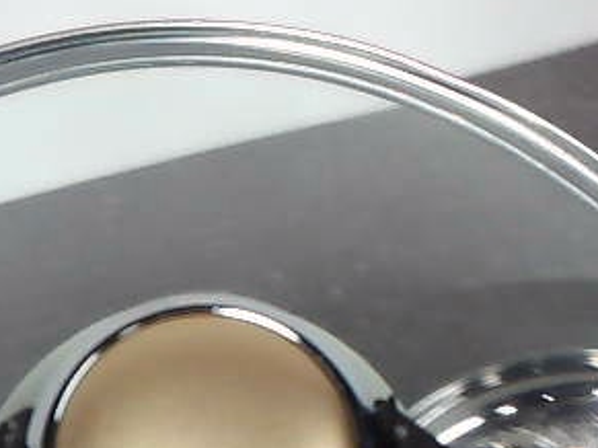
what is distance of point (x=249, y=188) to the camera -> 81.8 cm
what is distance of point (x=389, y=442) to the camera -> 11.6 cm
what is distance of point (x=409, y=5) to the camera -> 82.4 cm
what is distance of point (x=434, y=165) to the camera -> 80.3 cm
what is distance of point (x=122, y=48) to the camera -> 19.2 cm
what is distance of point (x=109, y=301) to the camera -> 72.1 cm
